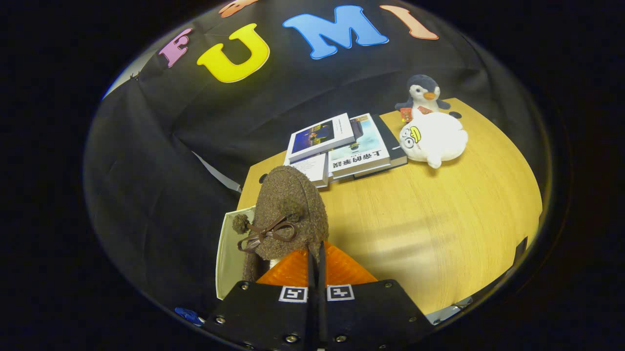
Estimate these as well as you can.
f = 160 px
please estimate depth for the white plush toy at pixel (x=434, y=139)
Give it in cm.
Approx. 29.7 cm

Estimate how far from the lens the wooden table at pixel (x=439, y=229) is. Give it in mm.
Approx. 263 mm

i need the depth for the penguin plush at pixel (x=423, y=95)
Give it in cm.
Approx. 30.6 cm

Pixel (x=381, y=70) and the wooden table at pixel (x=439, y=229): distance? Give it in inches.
Approx. 27.0 in

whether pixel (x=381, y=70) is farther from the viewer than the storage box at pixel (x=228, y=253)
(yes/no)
Yes

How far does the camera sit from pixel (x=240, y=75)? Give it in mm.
Approx. 482 mm

